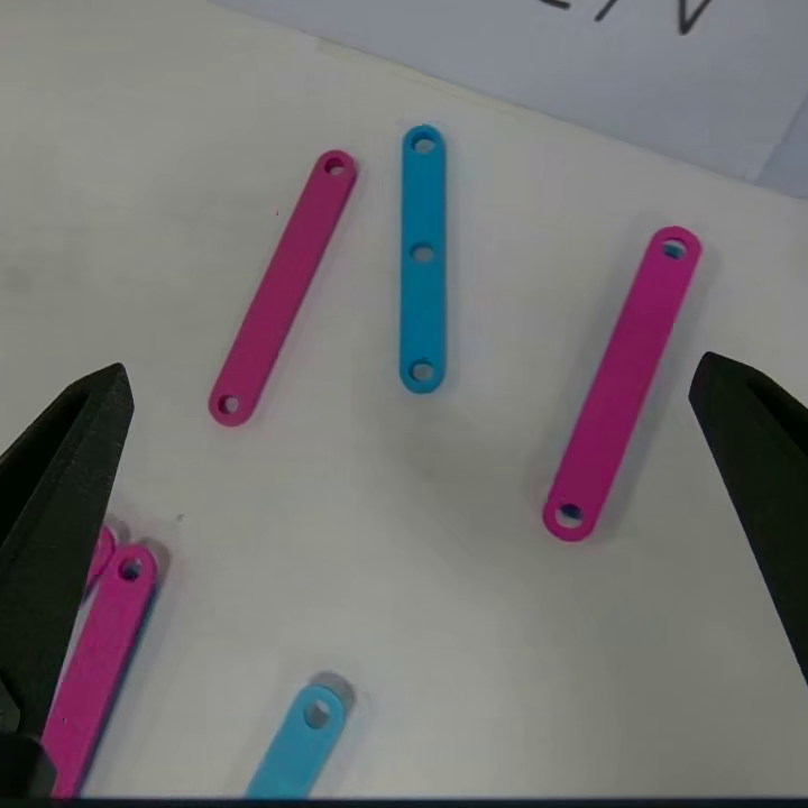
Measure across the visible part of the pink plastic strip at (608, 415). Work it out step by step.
True size ≈ 13.0 cm
Endpoints: (561, 538), (682, 228)
Size in the image = √((682 - 561)² + (538 - 228)²) = 333 px
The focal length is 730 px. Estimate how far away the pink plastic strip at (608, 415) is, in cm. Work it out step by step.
Depth = focal length · true size / size in the image = 730 · 13.0 / 333 = 28.5 cm
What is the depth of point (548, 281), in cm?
30.0
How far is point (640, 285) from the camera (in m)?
0.282
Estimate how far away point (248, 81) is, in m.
0.341
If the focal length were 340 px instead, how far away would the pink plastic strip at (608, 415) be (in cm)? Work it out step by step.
Depth = focal length · true size / size in the image = 340 · 13.0 / 333 = 13.3 cm
